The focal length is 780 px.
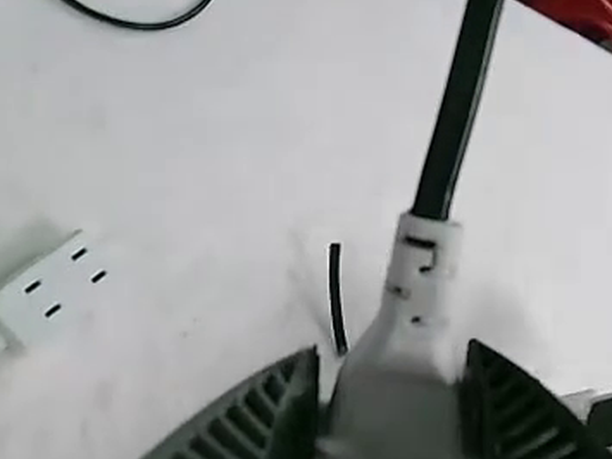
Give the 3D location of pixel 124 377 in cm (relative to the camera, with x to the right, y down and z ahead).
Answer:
(-8.7, 7.1, 39.0)

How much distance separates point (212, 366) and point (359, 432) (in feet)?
0.972

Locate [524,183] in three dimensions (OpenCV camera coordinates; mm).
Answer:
(154, -32, 542)

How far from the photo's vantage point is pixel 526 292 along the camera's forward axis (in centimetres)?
52.6

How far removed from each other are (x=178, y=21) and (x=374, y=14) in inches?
5.35

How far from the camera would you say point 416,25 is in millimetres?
520

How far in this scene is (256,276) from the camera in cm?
43.1

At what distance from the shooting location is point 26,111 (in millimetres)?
392

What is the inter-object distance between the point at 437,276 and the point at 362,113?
371 millimetres

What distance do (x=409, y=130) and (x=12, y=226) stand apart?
245 mm

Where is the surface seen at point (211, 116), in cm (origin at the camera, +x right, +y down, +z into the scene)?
(-5.2, -6.2, 43.6)

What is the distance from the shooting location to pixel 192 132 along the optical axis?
43.0 centimetres

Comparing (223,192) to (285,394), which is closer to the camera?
(285,394)

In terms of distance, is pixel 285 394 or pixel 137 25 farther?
pixel 137 25

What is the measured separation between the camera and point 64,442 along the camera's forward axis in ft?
1.221

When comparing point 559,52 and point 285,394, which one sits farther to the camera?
point 559,52

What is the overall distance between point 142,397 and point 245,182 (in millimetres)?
127

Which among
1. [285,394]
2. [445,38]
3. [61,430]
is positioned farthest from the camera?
[445,38]

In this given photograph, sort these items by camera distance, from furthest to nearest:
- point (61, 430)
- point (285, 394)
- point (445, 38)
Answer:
point (445, 38), point (61, 430), point (285, 394)

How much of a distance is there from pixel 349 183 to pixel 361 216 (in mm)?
21

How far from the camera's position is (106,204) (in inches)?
15.80

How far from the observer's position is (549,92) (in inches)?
22.33

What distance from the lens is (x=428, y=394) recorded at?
12.2 cm
